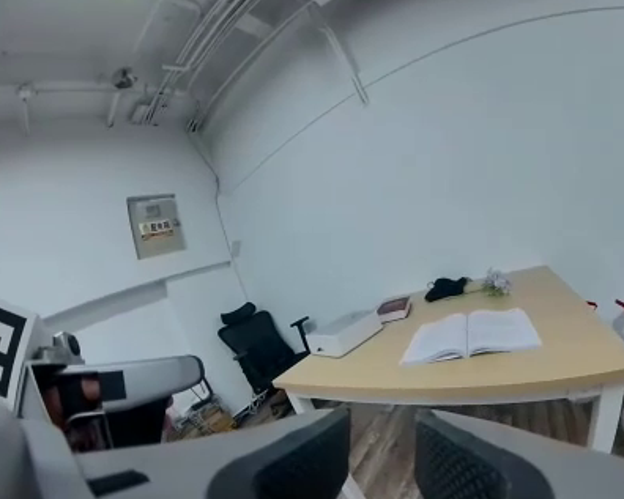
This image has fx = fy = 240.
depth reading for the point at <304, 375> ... 731 mm
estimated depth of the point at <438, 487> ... 55 mm
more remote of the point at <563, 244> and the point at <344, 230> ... the point at <344, 230>
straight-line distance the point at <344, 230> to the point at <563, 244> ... 1338 mm
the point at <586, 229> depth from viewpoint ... 692 mm
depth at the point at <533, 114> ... 827 mm
